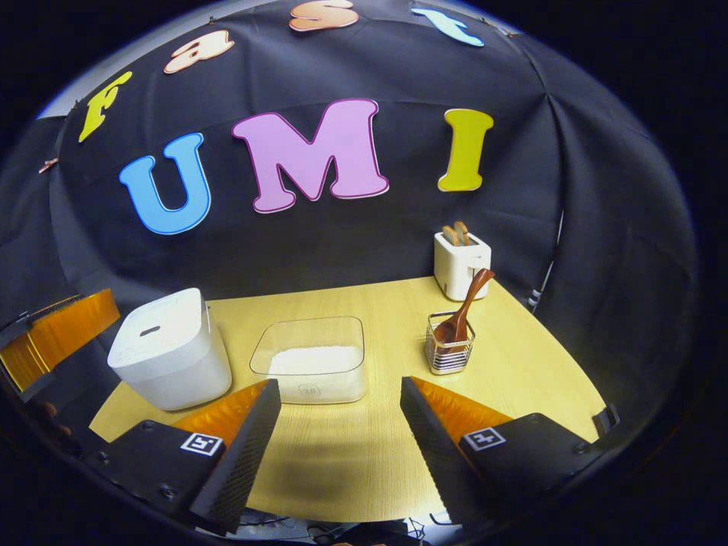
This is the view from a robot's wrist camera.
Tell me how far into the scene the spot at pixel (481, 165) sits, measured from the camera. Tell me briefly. Roughly 603 mm.
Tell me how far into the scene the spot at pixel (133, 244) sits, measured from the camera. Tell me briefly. Roughly 505 mm.
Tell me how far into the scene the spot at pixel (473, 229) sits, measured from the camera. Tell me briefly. Roughly 741 mm.
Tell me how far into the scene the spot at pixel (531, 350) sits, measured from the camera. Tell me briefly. Roughly 423 mm.
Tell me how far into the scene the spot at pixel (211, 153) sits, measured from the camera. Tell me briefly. Roughly 450 mm.
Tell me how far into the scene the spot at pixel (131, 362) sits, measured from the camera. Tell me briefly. Roughly 213 mm.
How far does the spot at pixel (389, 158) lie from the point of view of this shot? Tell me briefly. Depth: 556 mm.
